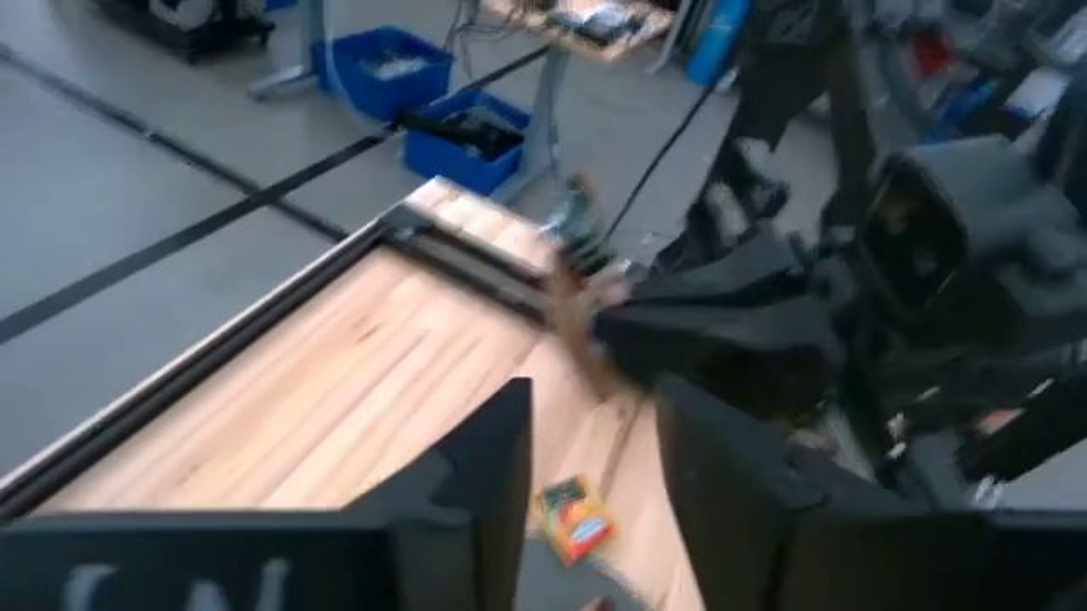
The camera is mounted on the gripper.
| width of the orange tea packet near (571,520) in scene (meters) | 0.064 |
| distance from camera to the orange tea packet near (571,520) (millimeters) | 515 |
